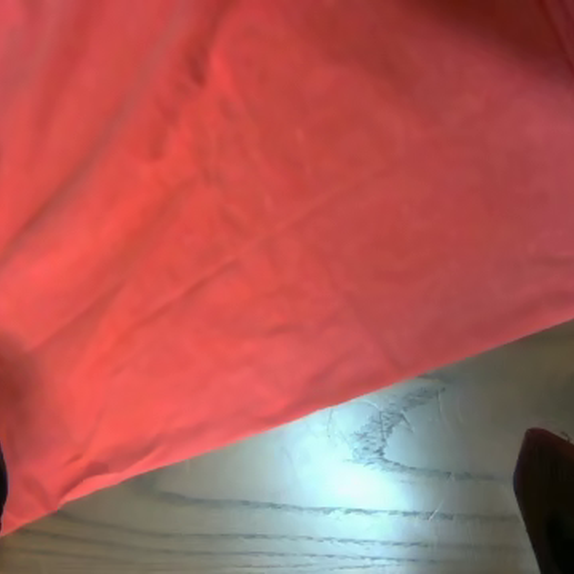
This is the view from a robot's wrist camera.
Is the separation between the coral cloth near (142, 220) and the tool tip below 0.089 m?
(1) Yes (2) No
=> 2
